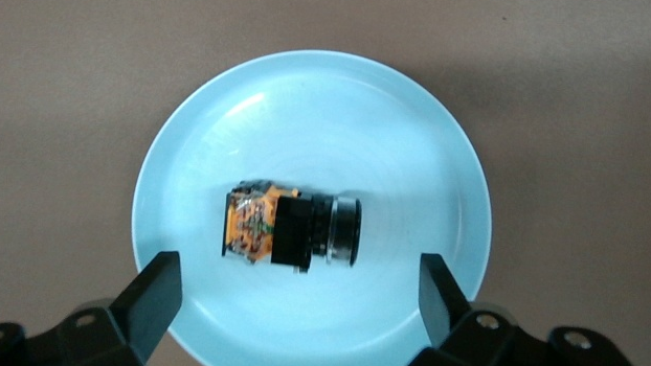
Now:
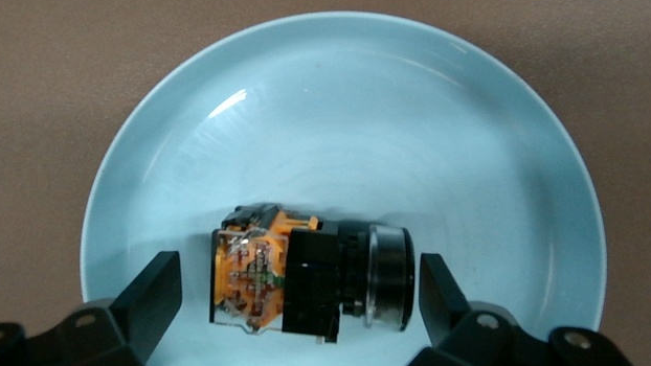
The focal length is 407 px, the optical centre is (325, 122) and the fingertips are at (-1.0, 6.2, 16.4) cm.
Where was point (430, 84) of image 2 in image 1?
[380, 100]
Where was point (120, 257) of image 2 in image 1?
[158, 213]
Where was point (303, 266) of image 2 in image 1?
[286, 219]
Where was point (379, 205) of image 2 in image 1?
[341, 183]
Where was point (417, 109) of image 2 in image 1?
[370, 117]
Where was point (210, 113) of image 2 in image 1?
[225, 114]
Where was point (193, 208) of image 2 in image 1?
[210, 181]
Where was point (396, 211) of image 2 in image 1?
[353, 188]
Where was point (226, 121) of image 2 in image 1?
[236, 121]
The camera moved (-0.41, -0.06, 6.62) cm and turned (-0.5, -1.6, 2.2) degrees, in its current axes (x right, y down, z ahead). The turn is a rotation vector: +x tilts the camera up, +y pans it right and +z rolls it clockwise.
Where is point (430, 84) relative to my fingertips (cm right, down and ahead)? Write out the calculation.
In image 1: (380, 100)
Lens distortion: small
Corrected for the turn = (380, 100) rotated by (0.5, 1.6, -2.2) degrees = (391, 94)
Parallax in x = 391 − 430 = -39 px
Pixels from centre = 391 − 325 = 66 px
Depth = (focal length × move right − pixels from centre × move ahead) ÷ parallax = (407 × (-0.41) − 66 × 6.62) ÷ (-39) = (-166.87 − 436.92) ÷ (-39) = -603.79 ÷ (-39) = 15.5 cm
Right of the camera = (x − centre x) × depth ÷ focal length = (430 − 325) × 15.5 ÷ 407 = 4.0 cm
Down from the camera = (y − centre y) × depth ÷ focal length = (84 − 122) × 15.5 ÷ 407 = -1.4 cm
From the fingertips = (right, down, depth) − fingertips = (4.0, -1.4, 15.5) − (-1.0, 6.2, 16.4) = (5.0, -7.6, -0.9) cm
Between the fingers? no
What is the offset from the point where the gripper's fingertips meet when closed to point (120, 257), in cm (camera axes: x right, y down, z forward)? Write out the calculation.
In image 1: (158, 213)
Lens distortion: small
Corrected for the turn = (158, 213) rotated by (0.5, 1.6, -2.2) degrees = (175, 214)
Parallax in x = 175 − 120 = 55 px
Pixels from centre = 175 − 325 = -150 px
Depth = (focal length × move right − pixels from centre × move ahead) ÷ parallax = (407 × (-0.41) − (-150) × 6.62) ÷ 55 = (-166.87 − (-993)) ÷ 55 = 826.13 ÷ 55 = 15.0 cm
Right of the camera = (x − centre x) × depth ÷ focal length = (120 − 325) × 15.0 ÷ 407 = -7.6 cm
Down from the camera = (y − centre y) × depth ÷ focal length = (257 − 122) × 15.0 ÷ 407 = 5.0 cm
From the fingertips = (right, down, depth) − fingertips = (-7.6, 5.0, 15.0) − (-1.0, 6.2, 16.4) = (-6.6, -1.2, -1.4) cm
Between the fingers? no
